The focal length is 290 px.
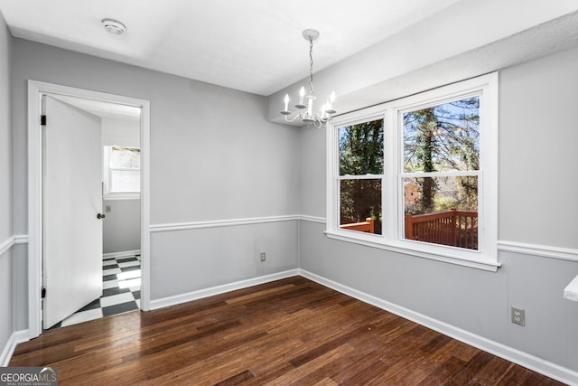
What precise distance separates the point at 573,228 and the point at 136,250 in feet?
19.2

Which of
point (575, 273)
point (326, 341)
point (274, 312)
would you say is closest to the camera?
point (575, 273)

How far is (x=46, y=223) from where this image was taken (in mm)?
2596

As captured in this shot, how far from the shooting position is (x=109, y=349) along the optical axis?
230 cm

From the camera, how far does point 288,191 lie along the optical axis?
4125mm

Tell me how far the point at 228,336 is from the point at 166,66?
2.66m

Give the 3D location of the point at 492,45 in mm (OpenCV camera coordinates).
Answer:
(1293, -935, 1847)

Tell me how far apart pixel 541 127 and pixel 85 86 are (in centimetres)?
375

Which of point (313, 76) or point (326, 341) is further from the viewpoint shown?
point (313, 76)

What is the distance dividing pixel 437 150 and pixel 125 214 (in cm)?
507

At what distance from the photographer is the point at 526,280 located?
2.09 m

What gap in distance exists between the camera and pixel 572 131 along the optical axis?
190 cm

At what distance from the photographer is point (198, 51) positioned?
8.66 ft

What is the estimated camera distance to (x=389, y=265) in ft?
9.86

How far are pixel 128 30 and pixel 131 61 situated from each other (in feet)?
2.04

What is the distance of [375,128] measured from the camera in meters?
3.24

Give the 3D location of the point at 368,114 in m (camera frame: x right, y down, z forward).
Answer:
(0.88, -0.87, 3.22)

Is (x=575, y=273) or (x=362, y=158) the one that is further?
(x=362, y=158)

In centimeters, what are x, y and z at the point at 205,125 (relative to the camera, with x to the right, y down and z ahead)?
(-97, -79, 339)

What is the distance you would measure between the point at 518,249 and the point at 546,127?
34.9 inches

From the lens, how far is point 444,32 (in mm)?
2025

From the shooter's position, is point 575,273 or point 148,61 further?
point 148,61

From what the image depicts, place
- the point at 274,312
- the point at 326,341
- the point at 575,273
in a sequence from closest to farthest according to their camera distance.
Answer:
the point at 575,273
the point at 326,341
the point at 274,312
